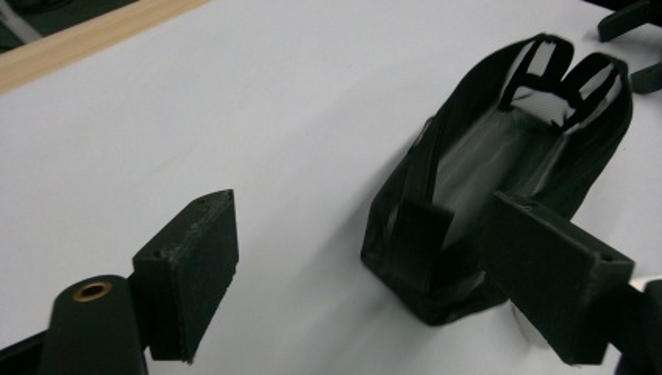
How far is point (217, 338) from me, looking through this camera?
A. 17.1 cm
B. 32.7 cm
A. 17.1 cm
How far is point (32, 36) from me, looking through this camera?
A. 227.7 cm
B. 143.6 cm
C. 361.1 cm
B. 143.6 cm
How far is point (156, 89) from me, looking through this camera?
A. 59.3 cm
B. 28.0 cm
B. 28.0 cm
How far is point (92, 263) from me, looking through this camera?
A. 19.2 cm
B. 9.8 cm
A. 19.2 cm
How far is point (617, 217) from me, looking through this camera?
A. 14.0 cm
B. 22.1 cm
B. 22.1 cm
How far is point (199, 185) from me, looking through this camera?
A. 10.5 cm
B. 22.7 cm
B. 22.7 cm
